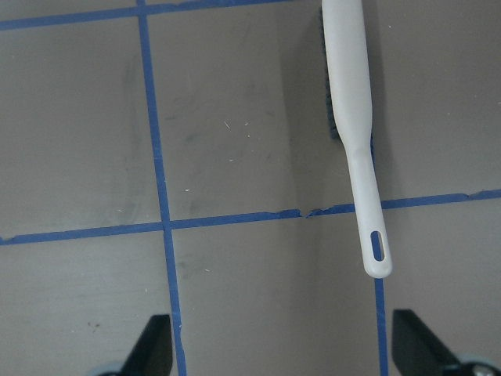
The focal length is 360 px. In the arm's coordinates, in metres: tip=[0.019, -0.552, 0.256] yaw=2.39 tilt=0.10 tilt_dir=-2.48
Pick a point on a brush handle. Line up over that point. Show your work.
Brush handle: at (364, 186)
Where the gripper would land: (261, 238)
Gap right in the picture ≈ 0.097 m
Gap up in the picture ≈ 0.058 m
Picture right, in the arm's axes = (cos(yaw), sin(yaw)) = (cos(2.39), sin(2.39)) = (-0.731, 0.683)
Picture up, in the arm's axes = (-sin(yaw), cos(yaw)) = (-0.683, -0.731)
Move = gap right × picture right + gap up × picture up = 0.097 × (-0.731, 0.683) + 0.058 × (-0.683, -0.731) = (-0.111, 0.024) m
New position = tip + move = (0.019, -0.552) + (-0.111, 0.024) = (-0.092, -0.528) m
Length of the move = √((-0.111)² + 0.024²) = 0.114 m
Lined up before moving (within 0.02 m)? 0.114 ≥ 0.02, so no
